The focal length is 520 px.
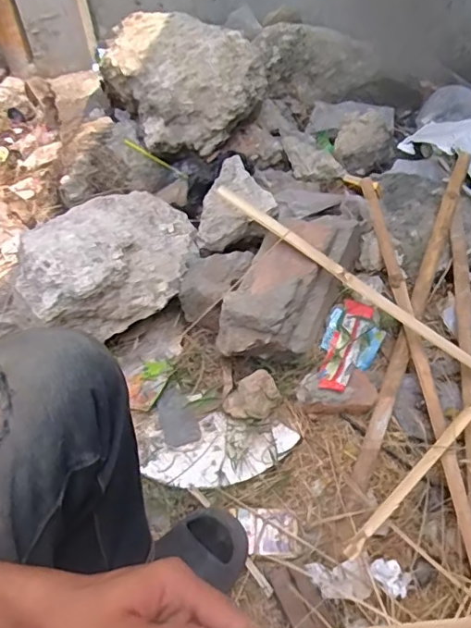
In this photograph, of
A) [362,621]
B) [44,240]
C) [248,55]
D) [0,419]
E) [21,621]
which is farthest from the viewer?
[248,55]

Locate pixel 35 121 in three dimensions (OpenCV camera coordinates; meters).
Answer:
(-0.525, -0.512, 1.437)

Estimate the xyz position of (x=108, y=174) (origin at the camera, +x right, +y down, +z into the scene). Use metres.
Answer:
(-0.268, -0.300, 1.147)

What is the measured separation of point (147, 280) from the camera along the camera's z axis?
0.937 meters

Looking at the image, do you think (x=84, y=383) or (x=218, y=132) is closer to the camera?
(x=84, y=383)

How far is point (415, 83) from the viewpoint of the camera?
1344 millimetres

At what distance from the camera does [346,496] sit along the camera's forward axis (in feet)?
2.689

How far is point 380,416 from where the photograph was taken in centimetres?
86.2

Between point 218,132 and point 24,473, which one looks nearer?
point 24,473

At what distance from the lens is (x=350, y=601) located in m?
0.705

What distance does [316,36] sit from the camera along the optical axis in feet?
4.439

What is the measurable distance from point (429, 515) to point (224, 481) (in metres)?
0.325

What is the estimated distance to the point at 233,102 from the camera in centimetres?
111.5

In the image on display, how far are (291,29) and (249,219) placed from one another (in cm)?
64.5

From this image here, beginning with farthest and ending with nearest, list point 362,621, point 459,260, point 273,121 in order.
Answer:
point 273,121 → point 459,260 → point 362,621

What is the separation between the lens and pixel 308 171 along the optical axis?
119.5 centimetres

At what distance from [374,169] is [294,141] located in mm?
205

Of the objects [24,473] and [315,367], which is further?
[315,367]

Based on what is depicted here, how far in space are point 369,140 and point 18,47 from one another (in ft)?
3.262

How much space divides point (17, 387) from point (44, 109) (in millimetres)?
1231

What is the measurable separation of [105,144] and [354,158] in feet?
1.848

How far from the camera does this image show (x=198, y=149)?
1173mm

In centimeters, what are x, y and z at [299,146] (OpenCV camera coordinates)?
(15.8, -40.6, 125.6)
